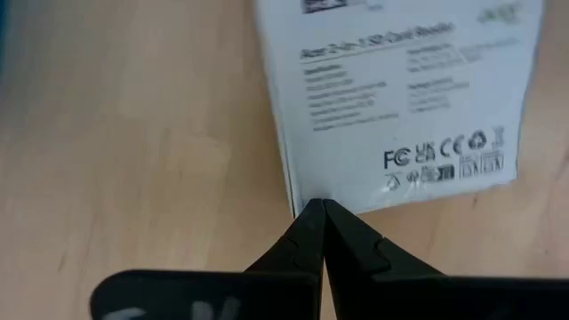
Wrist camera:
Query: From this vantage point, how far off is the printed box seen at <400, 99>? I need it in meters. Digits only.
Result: 0.100
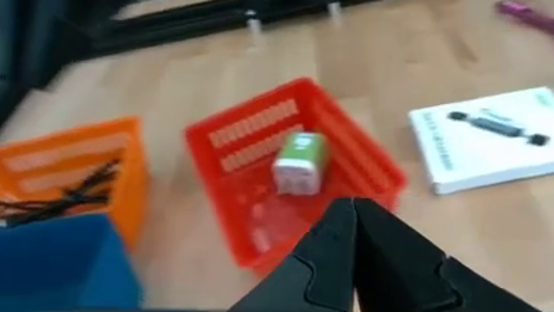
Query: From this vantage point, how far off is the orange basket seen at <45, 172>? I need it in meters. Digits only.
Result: 0.429
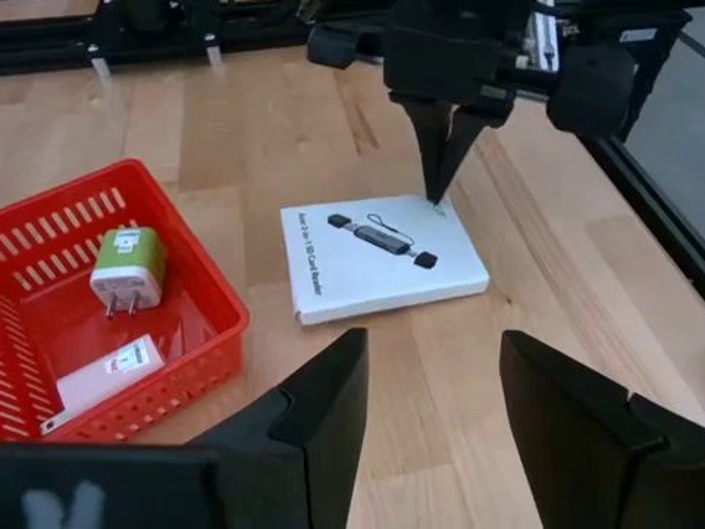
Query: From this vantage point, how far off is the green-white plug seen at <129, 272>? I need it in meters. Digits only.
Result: 0.273
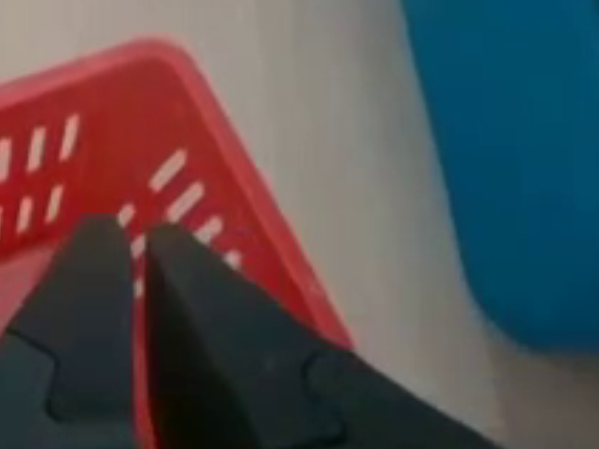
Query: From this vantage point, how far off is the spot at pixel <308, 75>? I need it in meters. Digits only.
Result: 0.246
